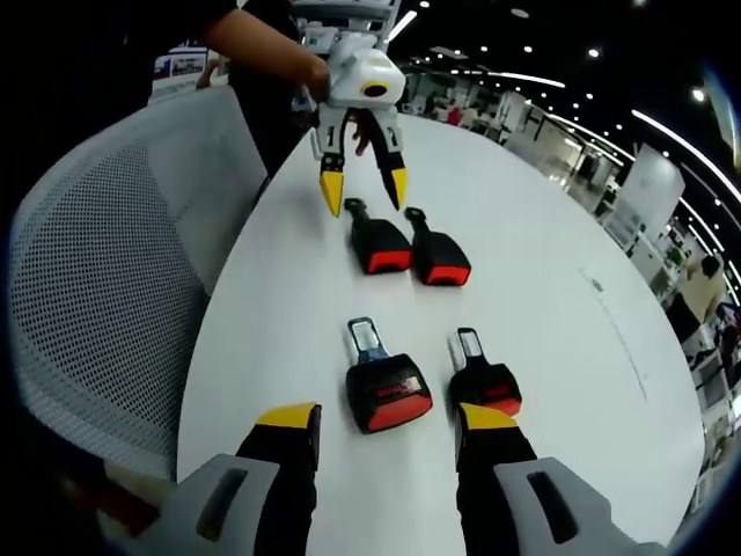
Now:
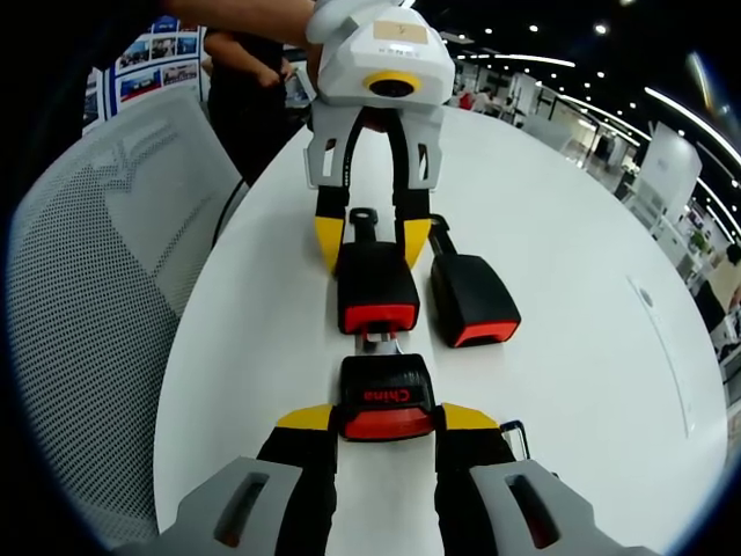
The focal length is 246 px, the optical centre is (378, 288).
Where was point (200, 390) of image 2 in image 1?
[243, 306]
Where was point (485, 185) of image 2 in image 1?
[458, 190]
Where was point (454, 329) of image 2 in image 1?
[426, 268]
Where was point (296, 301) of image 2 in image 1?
[318, 252]
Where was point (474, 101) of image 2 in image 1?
[462, 116]
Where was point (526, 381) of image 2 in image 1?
[479, 314]
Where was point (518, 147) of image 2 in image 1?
[494, 159]
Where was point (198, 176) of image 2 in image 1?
[232, 160]
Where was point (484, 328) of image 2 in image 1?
[446, 269]
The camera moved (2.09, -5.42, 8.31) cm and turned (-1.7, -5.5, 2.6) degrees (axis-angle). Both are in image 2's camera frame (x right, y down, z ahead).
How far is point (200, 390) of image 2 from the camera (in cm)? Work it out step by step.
In image 1: (243, 306)
Lens distortion: too large to triangulate
Estimated depth ≈ 12.4 cm
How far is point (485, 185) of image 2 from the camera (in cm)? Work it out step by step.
In image 1: (458, 190)
Lens distortion: too large to triangulate
Estimated depth ≈ 35.7 cm
